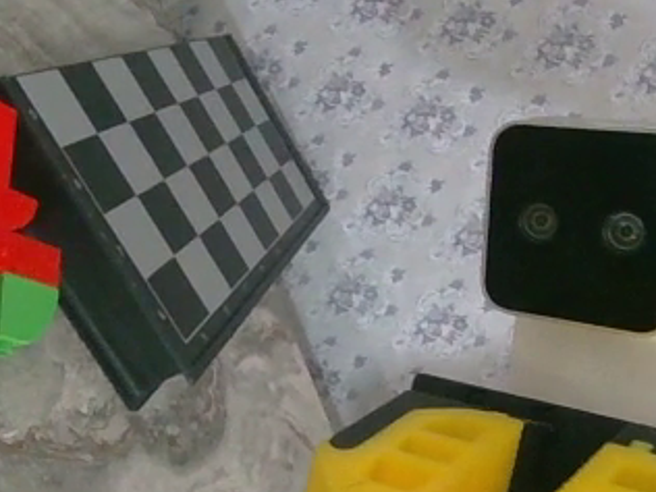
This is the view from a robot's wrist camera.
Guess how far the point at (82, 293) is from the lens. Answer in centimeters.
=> 43.0
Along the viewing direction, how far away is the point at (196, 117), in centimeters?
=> 58.9
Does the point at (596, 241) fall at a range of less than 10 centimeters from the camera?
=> no
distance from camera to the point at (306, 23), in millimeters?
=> 775
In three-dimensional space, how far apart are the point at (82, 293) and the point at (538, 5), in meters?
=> 0.469
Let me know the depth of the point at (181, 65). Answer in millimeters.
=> 610
